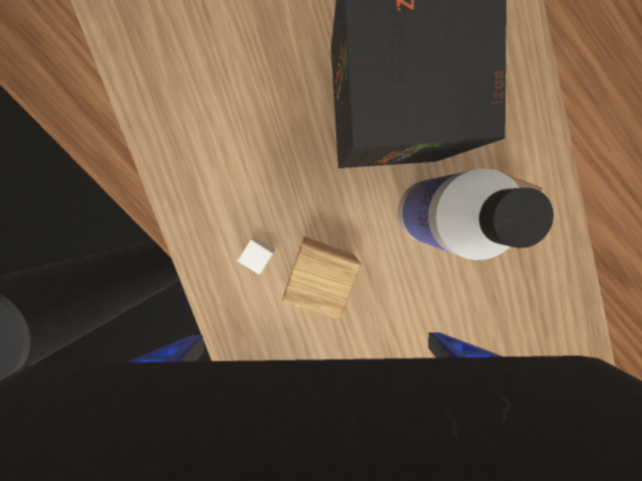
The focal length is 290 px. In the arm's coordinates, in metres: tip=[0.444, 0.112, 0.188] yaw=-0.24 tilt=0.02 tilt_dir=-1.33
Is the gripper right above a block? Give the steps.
Block: pixel (321, 279)
Where the gripper would land: (315, 283)
Error right in the picture ≈ 0.004 m
Error up in the picture ≈ 0.003 m
Picture right, in the arm's axes = (cos(yaw), sin(yaw)) = (cos(-0.24), sin(-0.24)) = (0.971, -0.238)
Picture up, in the arm's axes = (-sin(yaw), cos(yaw)) = (0.238, 0.971)
Move = error right × picture right + error up × picture up = 0.004 × (0.971, -0.238) + 0.003 × (0.238, 0.971) = (0.005, 0.002) m
Goal = tip + move = (0.444, 0.112) + (0.005, 0.002) = (0.449, 0.114) m
Length of the move = √(0.005² + 0.002²) = 0.005 m
Lined up (within 0.02 m)? 0.005 < 0.02, so yes
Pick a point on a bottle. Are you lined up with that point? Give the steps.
Bottle: pixel (475, 214)
Where the gripper would land: (315, 283)
Error right in the picture ≈ 0.087 m
Error up in the picture ≈ 0.053 m
Picture right, in the arm's axes = (cos(yaw), sin(yaw)) = (cos(-0.24), sin(-0.24)) = (0.971, -0.238)
Picture up, in the arm's axes = (-sin(yaw), cos(yaw)) = (0.238, 0.971)
Move = error right × picture right + error up × picture up = 0.087 × (0.971, -0.238) + 0.053 × (0.238, 0.971) = (0.097, 0.031) m
Goal = tip + move = (0.444, 0.112) + (0.097, 0.031) = (0.541, 0.143) m
Length of the move = √(0.097² + 0.031²) = 0.102 m
Lined up (within 0.02 m)? 0.102 ≥ 0.02, so no
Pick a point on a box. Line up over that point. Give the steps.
Box: pixel (417, 79)
Where the gripper would land: (315, 283)
Error right in the picture ≈ 0.056 m
Error up in the picture ≈ 0.126 m
Picture right, in the arm's axes = (cos(yaw), sin(yaw)) = (cos(-0.24), sin(-0.24)) = (0.971, -0.238)
Picture up, in the arm's axes = (-sin(yaw), cos(yaw)) = (0.238, 0.971)
Move = error right × picture right + error up × picture up = 0.056 × (0.971, -0.238) + 0.126 × (0.238, 0.971) = (0.084, 0.109) m
Goal = tip + move = (0.444, 0.112) + (0.084, 0.109) = (0.528, 0.221) m
Length of the move = √(0.084² + 0.109²) = 0.138 m
Lined up before moving (within 0.02 m)? 0.138 ≥ 0.02, so no
